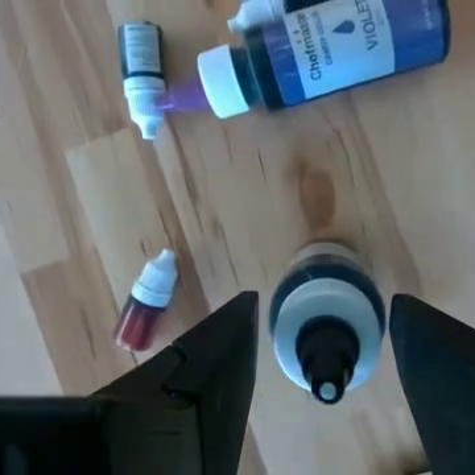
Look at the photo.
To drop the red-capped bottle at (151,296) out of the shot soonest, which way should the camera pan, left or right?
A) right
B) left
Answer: A
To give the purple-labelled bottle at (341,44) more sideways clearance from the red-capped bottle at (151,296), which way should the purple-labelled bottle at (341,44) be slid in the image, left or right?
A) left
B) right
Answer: B
